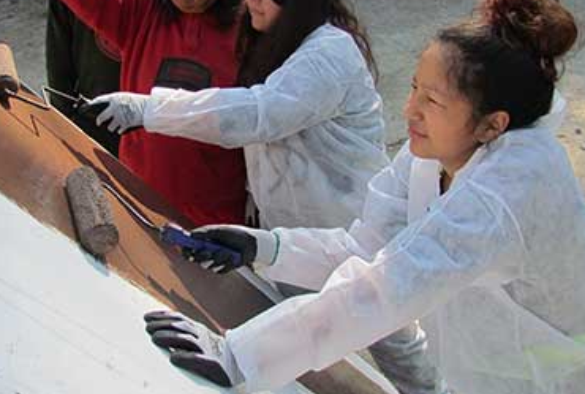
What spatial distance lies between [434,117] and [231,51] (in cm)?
101

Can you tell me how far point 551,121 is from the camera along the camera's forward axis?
1.38 m

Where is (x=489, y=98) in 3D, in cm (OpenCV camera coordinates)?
(34, -17, 128)

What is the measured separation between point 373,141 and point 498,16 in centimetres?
77

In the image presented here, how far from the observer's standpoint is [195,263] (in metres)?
1.81

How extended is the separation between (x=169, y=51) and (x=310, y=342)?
126 cm

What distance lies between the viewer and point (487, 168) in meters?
1.26

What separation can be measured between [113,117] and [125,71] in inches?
19.5

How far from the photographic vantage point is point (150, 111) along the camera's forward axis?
1.91m

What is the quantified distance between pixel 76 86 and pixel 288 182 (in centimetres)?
134

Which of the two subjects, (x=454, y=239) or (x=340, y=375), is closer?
(x=454, y=239)

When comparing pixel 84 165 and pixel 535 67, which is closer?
pixel 535 67

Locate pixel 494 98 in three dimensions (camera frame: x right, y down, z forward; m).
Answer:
(0.34, -0.17, 1.28)

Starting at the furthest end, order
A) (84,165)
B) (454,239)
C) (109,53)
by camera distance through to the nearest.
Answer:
1. (109,53)
2. (84,165)
3. (454,239)

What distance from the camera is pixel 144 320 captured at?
1.30 metres

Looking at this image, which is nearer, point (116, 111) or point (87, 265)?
point (87, 265)

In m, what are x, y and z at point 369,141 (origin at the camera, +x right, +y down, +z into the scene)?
(0.21, -0.15, 2.02)

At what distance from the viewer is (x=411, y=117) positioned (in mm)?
1371

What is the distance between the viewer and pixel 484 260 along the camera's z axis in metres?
1.23

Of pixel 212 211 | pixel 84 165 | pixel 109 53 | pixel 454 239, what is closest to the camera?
pixel 454 239

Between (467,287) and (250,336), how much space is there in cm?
39

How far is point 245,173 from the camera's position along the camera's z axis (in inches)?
91.4

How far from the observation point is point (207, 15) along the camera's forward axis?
2.21 metres
